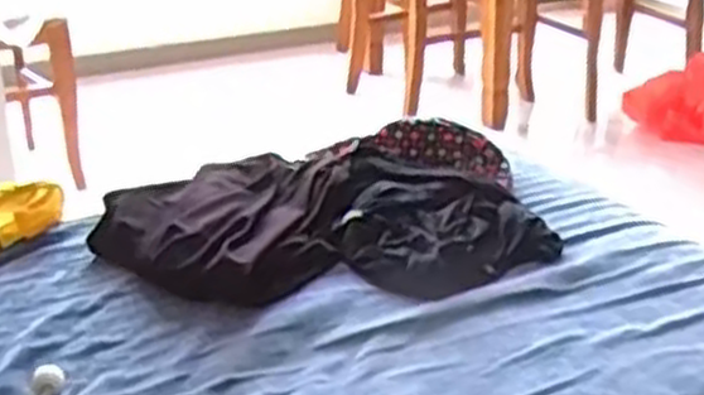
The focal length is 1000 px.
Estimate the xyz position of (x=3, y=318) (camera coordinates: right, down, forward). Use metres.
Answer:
(-0.341, 0.118, 0.973)

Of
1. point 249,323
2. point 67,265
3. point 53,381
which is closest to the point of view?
point 53,381

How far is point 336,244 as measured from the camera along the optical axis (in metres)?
1.094

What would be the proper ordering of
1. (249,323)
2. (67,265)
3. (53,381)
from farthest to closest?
1. (67,265)
2. (249,323)
3. (53,381)

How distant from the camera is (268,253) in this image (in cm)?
102.5

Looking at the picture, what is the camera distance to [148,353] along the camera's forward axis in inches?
36.70

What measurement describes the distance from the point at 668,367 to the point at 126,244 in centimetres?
56.5

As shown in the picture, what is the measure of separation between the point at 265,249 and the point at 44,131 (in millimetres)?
1792

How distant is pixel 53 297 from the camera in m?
1.010

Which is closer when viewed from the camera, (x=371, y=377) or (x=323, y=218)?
(x=371, y=377)

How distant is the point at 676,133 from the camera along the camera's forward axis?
2684mm

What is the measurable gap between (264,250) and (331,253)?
87 millimetres

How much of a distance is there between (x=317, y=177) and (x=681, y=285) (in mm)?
428

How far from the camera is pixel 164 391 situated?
2.866ft

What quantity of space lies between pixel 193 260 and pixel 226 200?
14.3cm

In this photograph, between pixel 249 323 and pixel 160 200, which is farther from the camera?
pixel 160 200

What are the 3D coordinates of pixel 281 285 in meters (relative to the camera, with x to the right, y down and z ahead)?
(-0.071, 0.089, 1.011)

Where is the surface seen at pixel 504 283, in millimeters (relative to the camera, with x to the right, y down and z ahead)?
(155, 87, 1026)

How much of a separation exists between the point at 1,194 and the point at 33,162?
1526mm

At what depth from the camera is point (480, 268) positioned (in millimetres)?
1040

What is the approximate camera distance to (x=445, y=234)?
42.73 inches

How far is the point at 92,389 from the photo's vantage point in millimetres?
880
